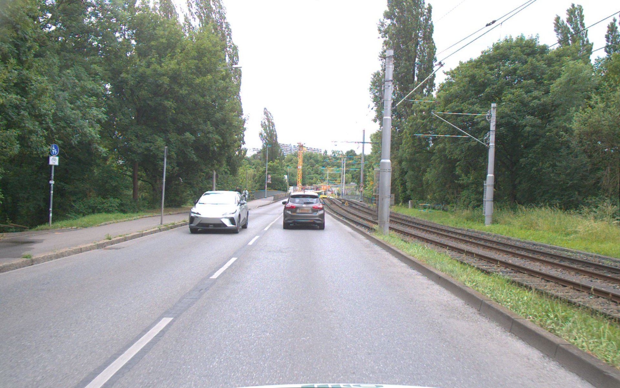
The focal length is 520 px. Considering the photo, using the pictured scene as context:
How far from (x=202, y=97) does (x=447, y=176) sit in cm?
3200

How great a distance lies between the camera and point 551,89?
32266mm

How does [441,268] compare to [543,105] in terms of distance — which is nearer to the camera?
[441,268]

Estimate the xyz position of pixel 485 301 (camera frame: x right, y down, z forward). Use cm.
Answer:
(227, 140, 694)

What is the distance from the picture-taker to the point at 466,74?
37707 millimetres

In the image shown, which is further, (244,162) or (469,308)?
(244,162)

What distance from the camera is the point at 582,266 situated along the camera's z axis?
17.0m

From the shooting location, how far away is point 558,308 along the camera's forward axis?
271 inches

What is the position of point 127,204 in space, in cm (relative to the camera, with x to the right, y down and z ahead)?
(-1056, 71, 2927)

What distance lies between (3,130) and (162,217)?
37.3 ft

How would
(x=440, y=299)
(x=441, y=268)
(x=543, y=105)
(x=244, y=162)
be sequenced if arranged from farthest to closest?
1. (x=244, y=162)
2. (x=543, y=105)
3. (x=441, y=268)
4. (x=440, y=299)

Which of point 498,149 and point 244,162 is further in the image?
point 244,162

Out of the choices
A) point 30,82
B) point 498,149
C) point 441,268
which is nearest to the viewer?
point 441,268

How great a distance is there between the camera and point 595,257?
60.7 feet

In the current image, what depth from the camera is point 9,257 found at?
10438 millimetres

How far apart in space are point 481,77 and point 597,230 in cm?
1725

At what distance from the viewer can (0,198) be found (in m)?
13.7

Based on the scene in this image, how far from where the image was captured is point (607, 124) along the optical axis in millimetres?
28978

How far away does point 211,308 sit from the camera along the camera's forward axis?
6.76 metres

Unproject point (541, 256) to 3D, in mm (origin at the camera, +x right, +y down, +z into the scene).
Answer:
(8390, 2337, 19358)

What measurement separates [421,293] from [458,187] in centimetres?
4603

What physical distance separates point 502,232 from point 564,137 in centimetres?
738

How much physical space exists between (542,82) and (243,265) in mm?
30108
